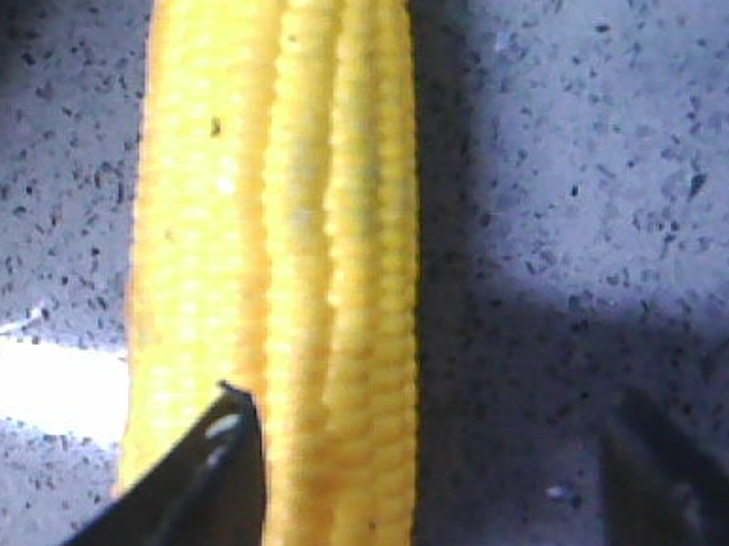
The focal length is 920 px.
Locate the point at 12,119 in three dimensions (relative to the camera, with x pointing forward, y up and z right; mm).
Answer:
(195, 32, -72)

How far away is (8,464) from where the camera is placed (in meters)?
0.19

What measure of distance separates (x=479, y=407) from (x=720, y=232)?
5.4 cm

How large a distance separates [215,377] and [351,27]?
56 mm

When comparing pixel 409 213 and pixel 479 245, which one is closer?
pixel 409 213

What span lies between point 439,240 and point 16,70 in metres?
0.10

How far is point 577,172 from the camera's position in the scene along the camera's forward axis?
16.9 cm

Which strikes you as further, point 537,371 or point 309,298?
point 537,371

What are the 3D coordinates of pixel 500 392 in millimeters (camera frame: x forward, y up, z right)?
(171, -22, 25)

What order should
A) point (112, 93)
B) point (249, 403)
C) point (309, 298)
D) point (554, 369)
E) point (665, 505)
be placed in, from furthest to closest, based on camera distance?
1. point (112, 93)
2. point (554, 369)
3. point (309, 298)
4. point (249, 403)
5. point (665, 505)

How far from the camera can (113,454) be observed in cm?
18.8

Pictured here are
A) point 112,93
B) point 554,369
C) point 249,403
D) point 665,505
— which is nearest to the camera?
point 665,505

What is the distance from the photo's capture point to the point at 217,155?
0.14 metres

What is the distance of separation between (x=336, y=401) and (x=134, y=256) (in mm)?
40

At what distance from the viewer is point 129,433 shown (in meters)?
0.15

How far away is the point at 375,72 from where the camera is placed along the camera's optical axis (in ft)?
0.47

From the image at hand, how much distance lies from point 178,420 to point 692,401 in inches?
3.50

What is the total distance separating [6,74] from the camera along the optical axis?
196 mm

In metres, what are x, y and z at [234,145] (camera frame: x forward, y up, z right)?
(0.137, 0.019, -0.019)

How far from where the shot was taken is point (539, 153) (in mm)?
171

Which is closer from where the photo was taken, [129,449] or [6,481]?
[129,449]

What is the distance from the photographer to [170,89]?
14.3 centimetres
